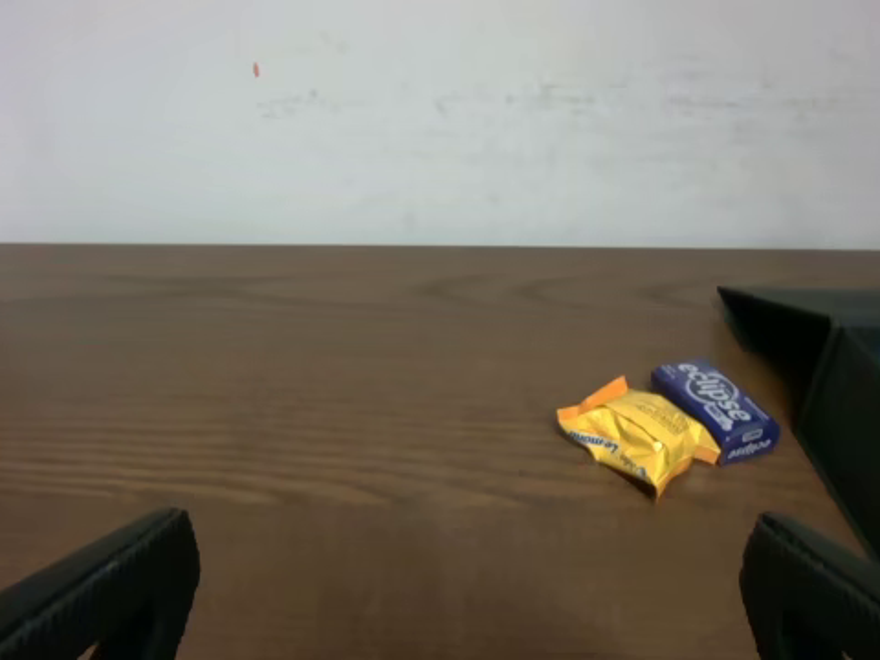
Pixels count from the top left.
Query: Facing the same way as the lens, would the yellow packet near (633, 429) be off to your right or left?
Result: Right.
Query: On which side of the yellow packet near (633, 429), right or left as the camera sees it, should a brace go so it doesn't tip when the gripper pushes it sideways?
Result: Right.
